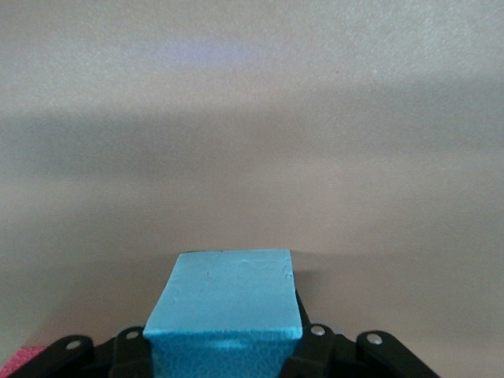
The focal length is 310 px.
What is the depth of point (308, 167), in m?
0.15
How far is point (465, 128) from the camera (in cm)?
13.6
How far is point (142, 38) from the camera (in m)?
0.13
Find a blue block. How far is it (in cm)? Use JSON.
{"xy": [224, 320], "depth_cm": 11.2}
